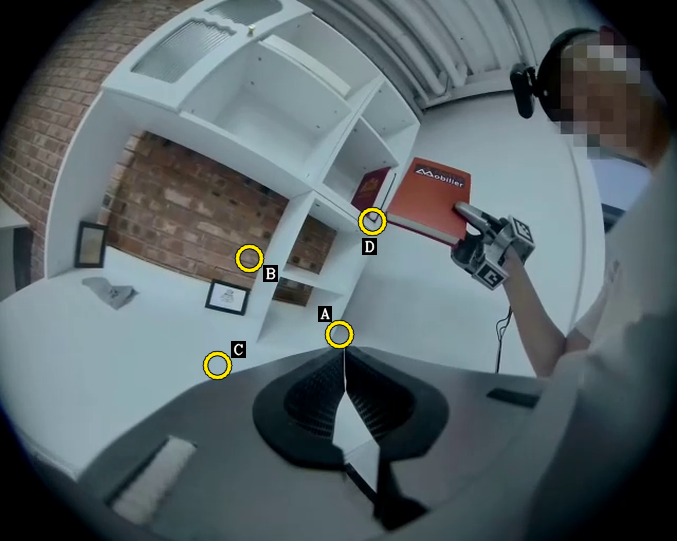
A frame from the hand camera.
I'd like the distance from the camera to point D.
57.8 cm

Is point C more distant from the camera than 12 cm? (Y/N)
Y

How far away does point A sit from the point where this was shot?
101.7 cm

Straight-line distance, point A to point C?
79.9 cm

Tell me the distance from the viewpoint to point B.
63.6 cm

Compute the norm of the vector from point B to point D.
53.6 cm

